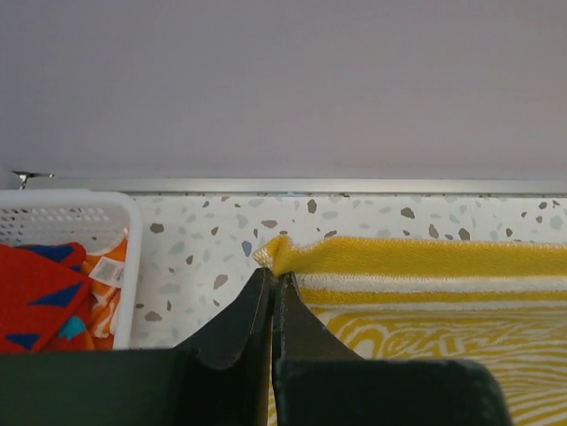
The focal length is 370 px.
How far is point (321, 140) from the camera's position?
44.5 cm

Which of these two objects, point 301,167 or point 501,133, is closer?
point 501,133

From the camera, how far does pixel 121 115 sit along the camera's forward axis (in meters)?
0.41

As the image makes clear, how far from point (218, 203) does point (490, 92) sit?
0.35 m

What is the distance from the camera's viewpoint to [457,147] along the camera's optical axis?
452 mm

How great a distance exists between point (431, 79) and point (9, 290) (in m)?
0.47

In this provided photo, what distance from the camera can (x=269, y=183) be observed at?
0.51 meters

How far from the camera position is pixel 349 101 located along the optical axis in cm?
37.8

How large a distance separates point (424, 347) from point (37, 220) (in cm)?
42.0

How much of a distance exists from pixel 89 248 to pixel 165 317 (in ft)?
0.39

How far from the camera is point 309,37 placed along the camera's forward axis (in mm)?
306

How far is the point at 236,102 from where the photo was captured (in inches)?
15.17

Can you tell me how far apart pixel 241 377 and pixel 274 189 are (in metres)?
0.46

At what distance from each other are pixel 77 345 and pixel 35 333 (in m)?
0.04

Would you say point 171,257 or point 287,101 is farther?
point 171,257

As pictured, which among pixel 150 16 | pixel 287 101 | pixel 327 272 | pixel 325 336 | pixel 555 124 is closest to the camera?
pixel 325 336

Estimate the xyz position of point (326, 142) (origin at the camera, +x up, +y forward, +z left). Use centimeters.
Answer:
(8.7, 44.9, -5.3)

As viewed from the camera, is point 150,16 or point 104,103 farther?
point 104,103

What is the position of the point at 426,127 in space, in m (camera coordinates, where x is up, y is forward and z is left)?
(0.099, 0.416, -0.165)

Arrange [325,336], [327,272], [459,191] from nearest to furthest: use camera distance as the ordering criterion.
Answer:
[325,336]
[327,272]
[459,191]

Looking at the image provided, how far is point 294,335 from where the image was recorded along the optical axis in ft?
0.26

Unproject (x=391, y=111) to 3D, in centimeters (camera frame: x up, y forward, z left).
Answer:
(11.0, 39.2, -11.8)

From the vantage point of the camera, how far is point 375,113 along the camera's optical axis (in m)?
0.40
